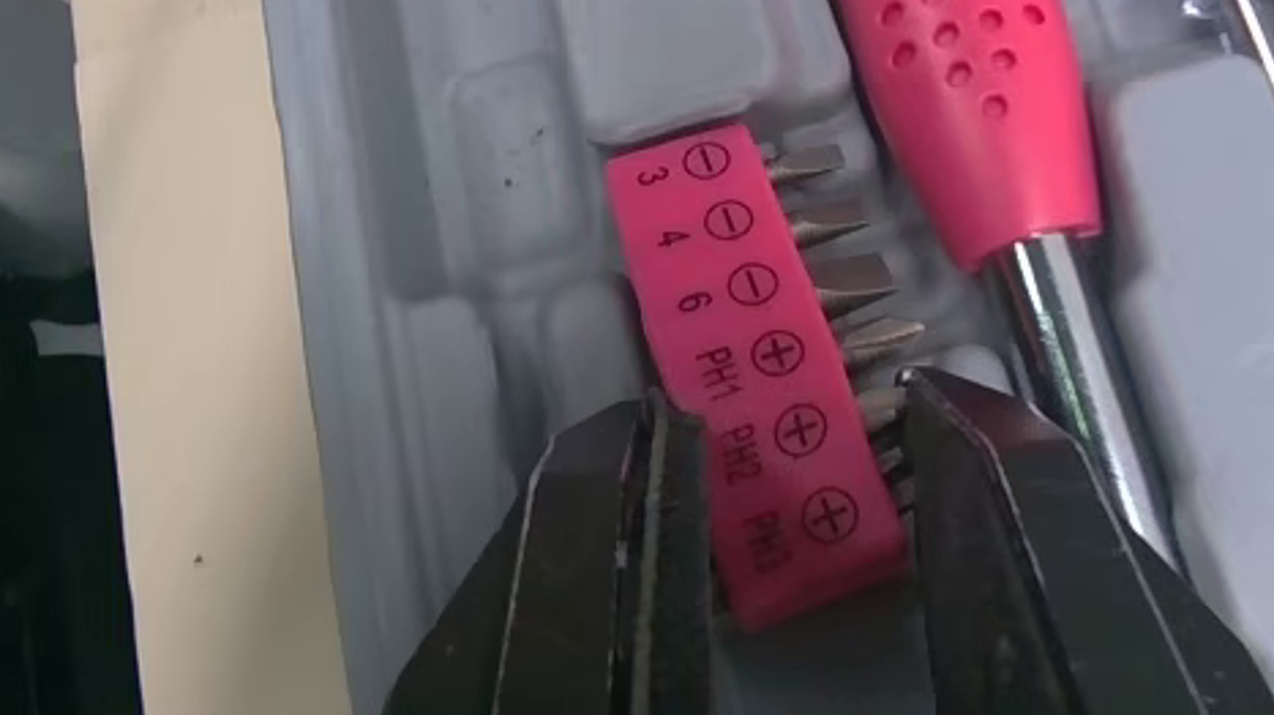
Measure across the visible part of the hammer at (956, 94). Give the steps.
True span ≈ 2.1 cm
Opposite edges: (877, 119), (1078, 58)
Apparent span = √((1078 - 877)² + (119 - 58)²) = 210 px
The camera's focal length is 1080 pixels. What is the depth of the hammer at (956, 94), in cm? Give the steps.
Distance = focal length × true span / apparent span = 1080 × 2.1 / 210 = 10.8 cm
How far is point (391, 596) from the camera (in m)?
0.10
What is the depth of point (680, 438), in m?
0.09
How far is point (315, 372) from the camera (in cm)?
10.7
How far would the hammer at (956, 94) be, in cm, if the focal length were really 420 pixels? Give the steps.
Distance = focal length × true span / apparent span = 420 × 2.1 / 210 = 4.2 cm
